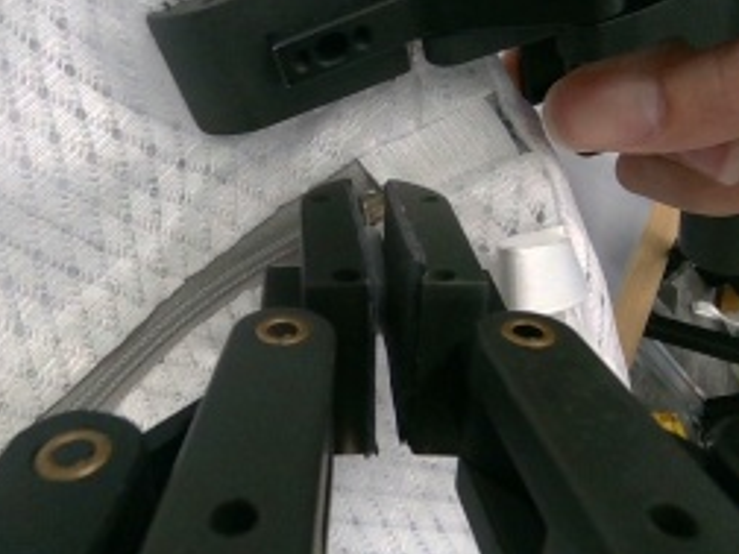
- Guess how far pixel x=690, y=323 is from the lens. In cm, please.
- around 133.8 cm
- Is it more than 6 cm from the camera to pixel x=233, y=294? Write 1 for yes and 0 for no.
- 1
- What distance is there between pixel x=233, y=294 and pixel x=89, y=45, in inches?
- around 2.2 in
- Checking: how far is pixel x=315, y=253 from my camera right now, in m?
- around 0.090 m
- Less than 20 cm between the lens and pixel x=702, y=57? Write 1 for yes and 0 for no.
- 1
